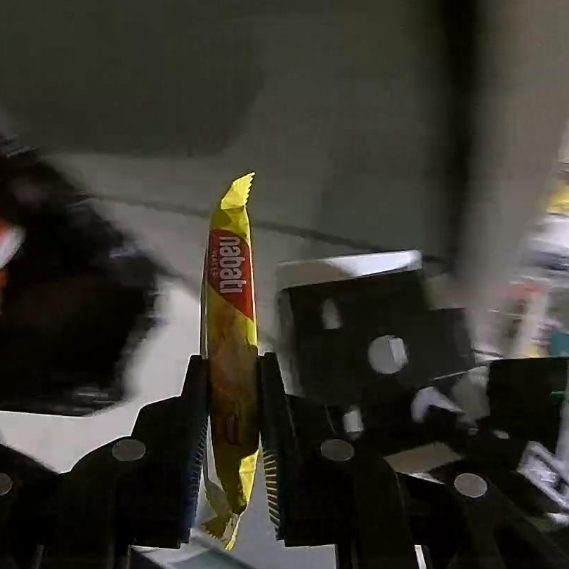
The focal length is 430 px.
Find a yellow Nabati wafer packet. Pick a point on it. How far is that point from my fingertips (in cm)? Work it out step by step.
Where the fingertips would meet: at (235, 379), depth ≈ 13.1 cm
Yellow Nabati wafer packet: at (230, 293), depth ≈ 13.2 cm
Ahead = object depth - fingertip depth = 13.2 - 13.1 = 0.1 cm
Right of the fingertips ≈ -0.2 cm
Down from the fingertips ≈ -2.7 cm
Total distance = √(ahead² + right² + down²) = √(0.1² + (-0.2)² + (-2.7)²) = 2.7 cm
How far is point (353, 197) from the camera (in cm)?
36.3
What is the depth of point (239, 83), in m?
0.288
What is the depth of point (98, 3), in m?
0.253
